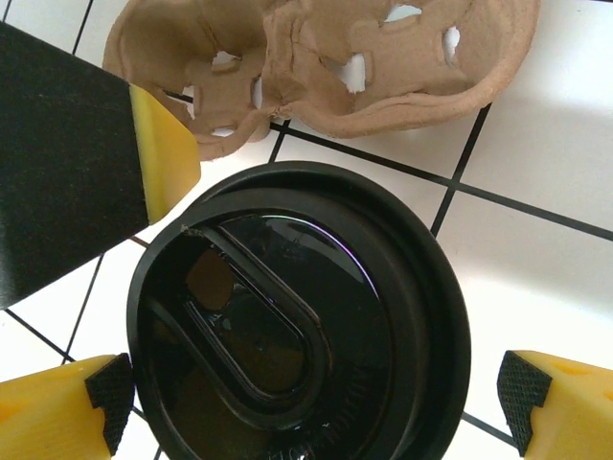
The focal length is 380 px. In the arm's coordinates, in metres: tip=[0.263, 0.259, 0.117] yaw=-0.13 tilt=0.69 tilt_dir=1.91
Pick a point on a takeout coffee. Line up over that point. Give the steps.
Takeout coffee: at (298, 317)
Going straight down, the gripper lands at: (314, 373)
Gap right in the image ≈ 0.002 m
Gap up in the image ≈ 0.014 m
Image right, in the arm's axes = (cos(yaw), sin(yaw)) = (cos(-0.13), sin(-0.13)) = (0.992, -0.130)
Image up, in the arm's axes = (-sin(yaw), cos(yaw)) = (0.130, 0.992)
Move = gap right × image right + gap up × image up = 0.002 × (0.992, -0.130) + 0.014 × (0.130, 0.992) = (0.004, 0.014) m
Goal = tip + move = (0.263, 0.259) + (0.004, 0.014) = (0.267, 0.273) m
Distance to move = √(0.004² + 0.014²) = 0.015 m
Lined up already (within 0.02 m)? 0.015 < 0.02, so yes
